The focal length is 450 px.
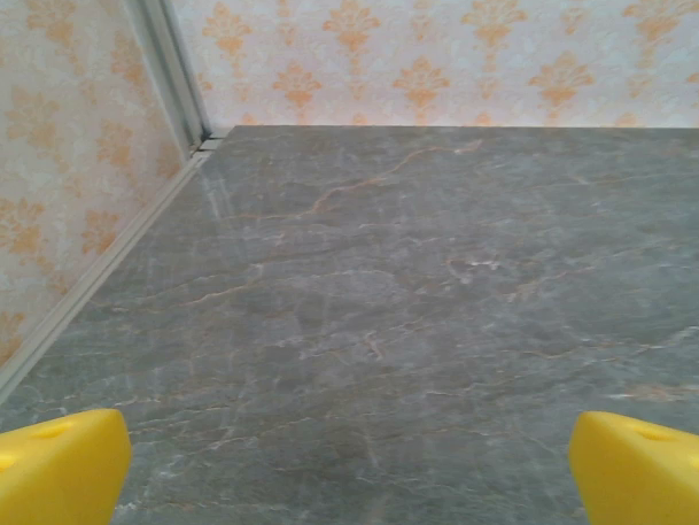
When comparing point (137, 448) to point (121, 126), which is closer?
point (137, 448)

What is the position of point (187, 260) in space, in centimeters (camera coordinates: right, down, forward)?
(-13.2, -0.2, 36.7)

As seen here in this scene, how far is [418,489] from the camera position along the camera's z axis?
0.218 m

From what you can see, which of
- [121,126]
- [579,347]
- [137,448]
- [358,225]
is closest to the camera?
[137,448]

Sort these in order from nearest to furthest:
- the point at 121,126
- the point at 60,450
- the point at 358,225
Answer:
the point at 60,450 < the point at 358,225 < the point at 121,126

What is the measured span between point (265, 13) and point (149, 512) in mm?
473

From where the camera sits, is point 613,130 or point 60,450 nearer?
point 60,450

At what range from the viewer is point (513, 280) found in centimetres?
31.4

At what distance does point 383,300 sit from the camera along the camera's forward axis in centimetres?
31.2

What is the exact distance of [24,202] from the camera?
14.91 inches

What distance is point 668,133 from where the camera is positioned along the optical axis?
17.09 inches

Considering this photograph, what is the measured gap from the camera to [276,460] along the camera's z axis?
0.236 meters

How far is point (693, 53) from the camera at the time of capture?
422 millimetres

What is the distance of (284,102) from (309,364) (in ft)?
1.228

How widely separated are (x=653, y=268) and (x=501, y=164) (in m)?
0.163

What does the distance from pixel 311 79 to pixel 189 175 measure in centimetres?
17.7

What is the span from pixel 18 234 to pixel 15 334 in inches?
3.35

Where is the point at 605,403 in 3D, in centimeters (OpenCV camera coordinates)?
(13.7, 7.6, 24.1)

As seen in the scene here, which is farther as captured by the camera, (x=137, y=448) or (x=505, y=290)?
(x=505, y=290)

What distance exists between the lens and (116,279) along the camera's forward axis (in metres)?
0.359

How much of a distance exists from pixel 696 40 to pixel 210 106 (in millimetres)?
517

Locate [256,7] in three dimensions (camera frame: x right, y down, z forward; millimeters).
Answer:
(-100, -273, 482)

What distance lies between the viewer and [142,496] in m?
0.229
